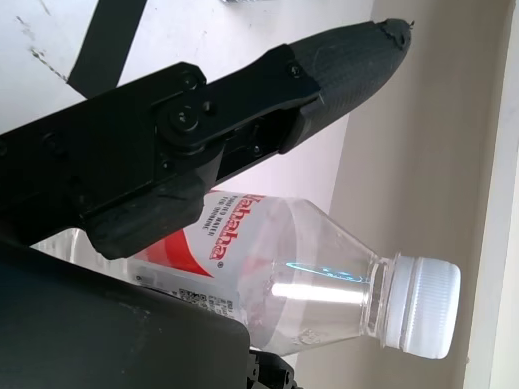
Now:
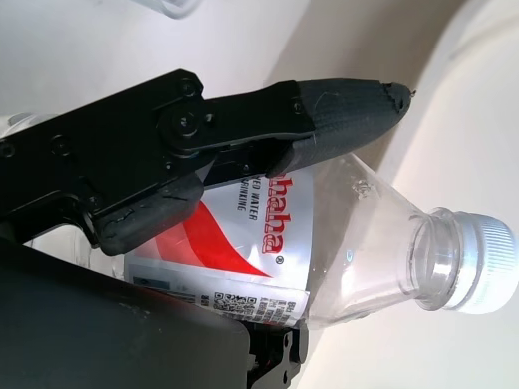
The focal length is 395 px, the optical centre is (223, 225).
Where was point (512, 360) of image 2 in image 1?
out of view
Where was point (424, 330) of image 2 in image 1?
out of view
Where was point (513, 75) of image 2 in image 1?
out of view
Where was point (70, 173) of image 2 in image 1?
on the gripper
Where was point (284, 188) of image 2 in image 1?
moved
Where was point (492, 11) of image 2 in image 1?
out of view
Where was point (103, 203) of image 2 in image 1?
on the gripper
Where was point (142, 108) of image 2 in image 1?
on the gripper
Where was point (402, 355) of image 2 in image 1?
out of view
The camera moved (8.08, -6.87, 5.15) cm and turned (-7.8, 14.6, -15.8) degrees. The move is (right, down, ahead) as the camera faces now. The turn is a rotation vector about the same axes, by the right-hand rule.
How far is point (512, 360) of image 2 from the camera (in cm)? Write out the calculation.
In image 1: out of view, so can't triangulate
Depth by eye ≈ 67.7 cm
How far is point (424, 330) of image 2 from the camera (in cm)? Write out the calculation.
In image 1: out of view, so can't triangulate
Depth by eye ≈ 72.6 cm
